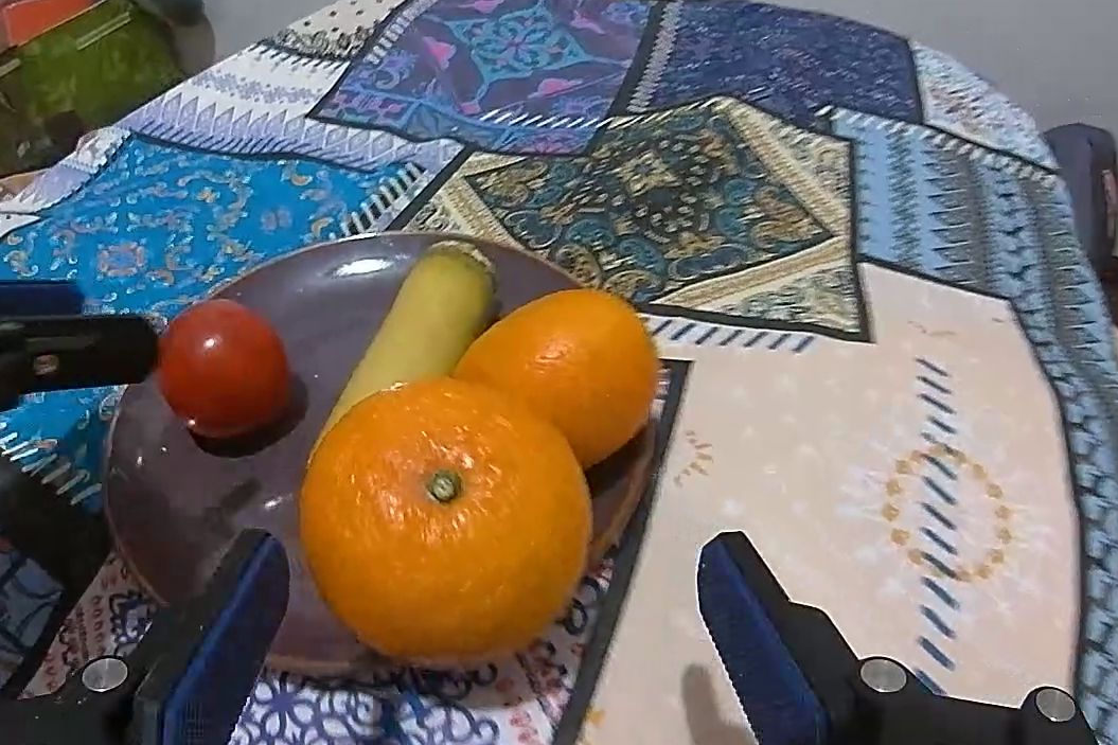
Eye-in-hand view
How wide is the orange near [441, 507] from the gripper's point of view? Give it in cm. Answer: Roughly 6.4cm
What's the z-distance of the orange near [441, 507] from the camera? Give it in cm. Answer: Roughly 12.7cm
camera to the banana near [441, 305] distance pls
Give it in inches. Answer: Roughly 8.9in
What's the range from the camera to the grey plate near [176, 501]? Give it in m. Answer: Roughly 0.208m
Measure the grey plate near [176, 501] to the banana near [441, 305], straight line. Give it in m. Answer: Roughly 0.116m
